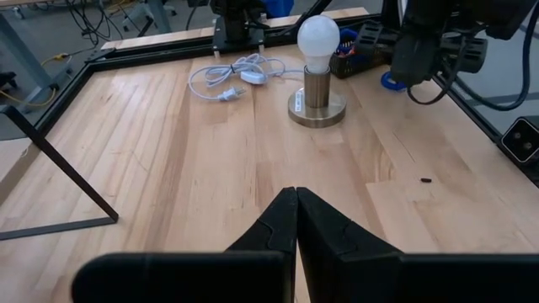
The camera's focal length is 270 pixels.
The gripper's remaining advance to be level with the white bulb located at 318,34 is 30.5 centimetres.
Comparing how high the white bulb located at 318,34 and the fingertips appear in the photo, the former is higher.
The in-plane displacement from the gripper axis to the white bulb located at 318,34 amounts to 5.2 centimetres to the right and 8.2 centimetres up.
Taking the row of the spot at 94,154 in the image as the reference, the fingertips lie below it.
